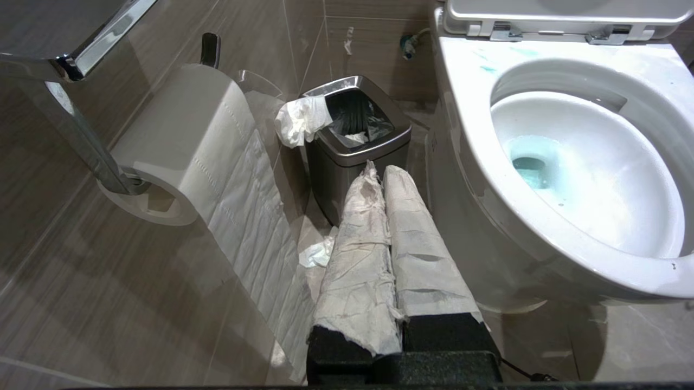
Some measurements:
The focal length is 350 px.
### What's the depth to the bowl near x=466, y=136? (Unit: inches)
19.6 in

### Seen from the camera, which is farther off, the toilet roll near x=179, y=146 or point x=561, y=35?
Point x=561, y=35

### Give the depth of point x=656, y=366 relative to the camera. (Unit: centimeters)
71.7 cm

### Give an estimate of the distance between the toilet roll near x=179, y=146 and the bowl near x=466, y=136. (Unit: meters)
0.395 m

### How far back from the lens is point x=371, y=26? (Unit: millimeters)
1023 mm

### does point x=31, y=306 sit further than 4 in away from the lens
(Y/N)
Y

